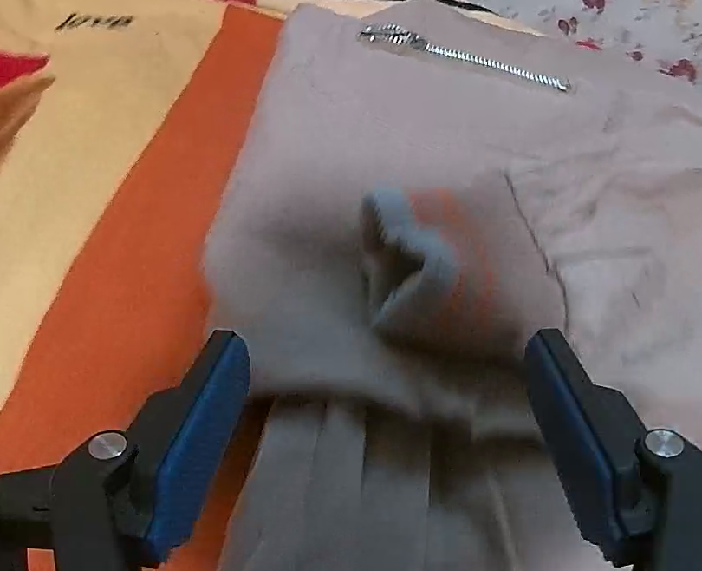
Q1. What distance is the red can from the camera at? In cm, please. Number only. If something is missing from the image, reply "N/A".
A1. N/A

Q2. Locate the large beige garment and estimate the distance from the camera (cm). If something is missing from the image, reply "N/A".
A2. (648, 244), 16.9 centimetres

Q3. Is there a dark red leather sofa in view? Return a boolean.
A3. False

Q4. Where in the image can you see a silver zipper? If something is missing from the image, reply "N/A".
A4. (465, 58)

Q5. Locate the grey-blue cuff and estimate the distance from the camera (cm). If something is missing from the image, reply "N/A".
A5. (409, 251), 15.3 centimetres

